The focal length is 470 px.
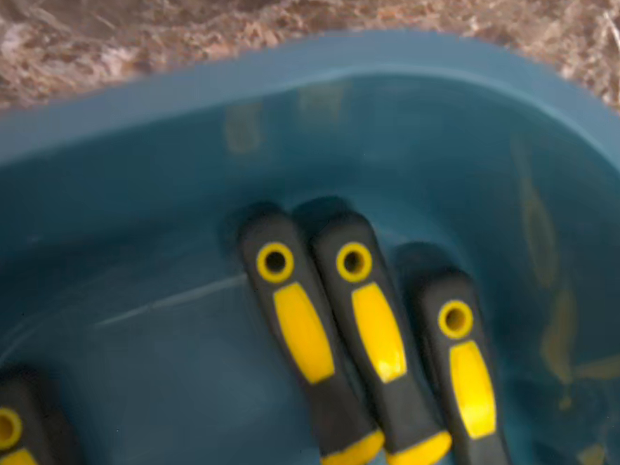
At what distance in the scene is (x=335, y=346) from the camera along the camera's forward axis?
11.1 cm

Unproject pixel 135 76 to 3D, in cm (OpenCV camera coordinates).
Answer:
(-4.5, -3.7, 12.8)

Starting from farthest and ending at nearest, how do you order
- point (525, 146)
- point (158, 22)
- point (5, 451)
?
point (158, 22) > point (5, 451) > point (525, 146)

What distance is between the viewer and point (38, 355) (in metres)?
0.12

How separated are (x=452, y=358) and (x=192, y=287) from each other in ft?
0.22

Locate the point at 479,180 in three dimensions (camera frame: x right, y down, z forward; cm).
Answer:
(3.4, -0.9, 9.2)

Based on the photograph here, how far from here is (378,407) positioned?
0.11 meters

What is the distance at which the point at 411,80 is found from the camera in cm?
6.6

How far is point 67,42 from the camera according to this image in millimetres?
128

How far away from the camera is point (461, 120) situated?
0.244ft

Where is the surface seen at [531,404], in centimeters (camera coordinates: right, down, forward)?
(5.6, 4.1, 11.3)

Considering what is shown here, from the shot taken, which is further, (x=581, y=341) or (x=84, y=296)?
(x=84, y=296)

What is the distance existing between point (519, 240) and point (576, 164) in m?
0.03

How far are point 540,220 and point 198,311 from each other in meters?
0.08

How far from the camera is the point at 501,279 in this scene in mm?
110

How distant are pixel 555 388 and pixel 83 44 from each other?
0.14m

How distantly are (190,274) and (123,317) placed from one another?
0.063ft

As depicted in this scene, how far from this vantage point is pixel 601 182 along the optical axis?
0.222 feet

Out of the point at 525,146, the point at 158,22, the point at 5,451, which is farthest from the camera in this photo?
the point at 158,22

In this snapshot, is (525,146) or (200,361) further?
(200,361)

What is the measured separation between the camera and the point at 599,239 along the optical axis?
7.5 cm

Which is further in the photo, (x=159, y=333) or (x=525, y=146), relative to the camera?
(x=159, y=333)

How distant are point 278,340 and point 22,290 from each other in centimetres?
6.1
